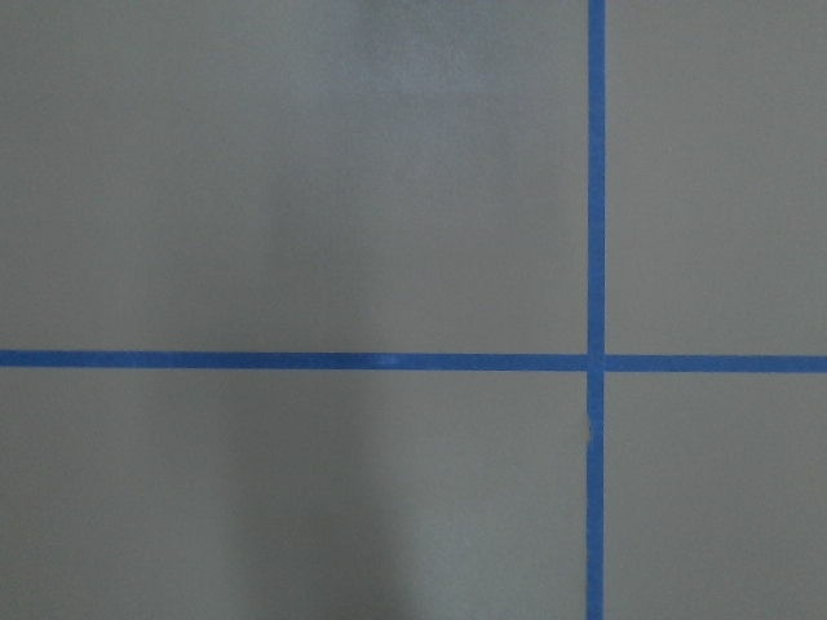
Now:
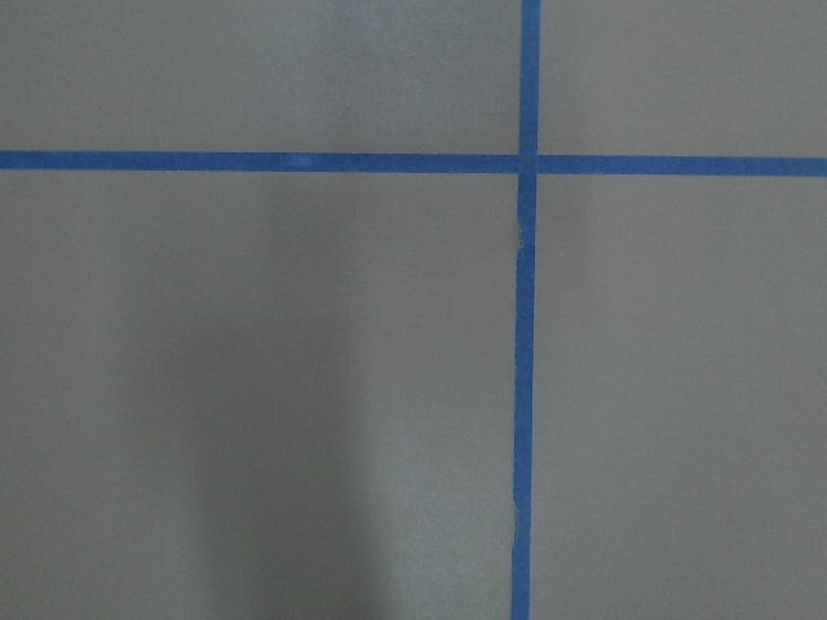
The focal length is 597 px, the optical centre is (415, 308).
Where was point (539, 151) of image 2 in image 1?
[606, 351]
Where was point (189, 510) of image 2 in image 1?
out of view
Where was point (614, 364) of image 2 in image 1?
[678, 546]
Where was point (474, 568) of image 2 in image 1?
out of view
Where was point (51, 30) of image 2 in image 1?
[163, 241]
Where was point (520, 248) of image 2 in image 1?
[589, 438]
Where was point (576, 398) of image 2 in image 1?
[644, 578]
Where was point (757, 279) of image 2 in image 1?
[809, 466]
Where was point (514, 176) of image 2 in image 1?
[583, 373]
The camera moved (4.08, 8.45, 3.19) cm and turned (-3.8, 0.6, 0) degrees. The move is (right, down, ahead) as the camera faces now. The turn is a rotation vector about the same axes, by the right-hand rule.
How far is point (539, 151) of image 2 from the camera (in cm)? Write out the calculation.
In image 1: (606, 351)
Lens distortion: small
Without the rotation = (606, 351) rotated by (3.8, -0.6, 0) degrees = (599, 311)
Parallax in y = 311 - 151 = 160 px
Pixels from centre = 311 - 308 = 3 px
Depth = (focal length * move down - pixels from centre * move ahead) / parallax = (597 * 8.45 - 3 * 3.19) / 160 = (5044.65 - 9.57) / 160 = 5035.08 / 160 = 31.5 cm
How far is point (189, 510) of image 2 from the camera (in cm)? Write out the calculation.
In image 1: out of view, so can't triangulate
Estimated depth ≈ 32.4 cm
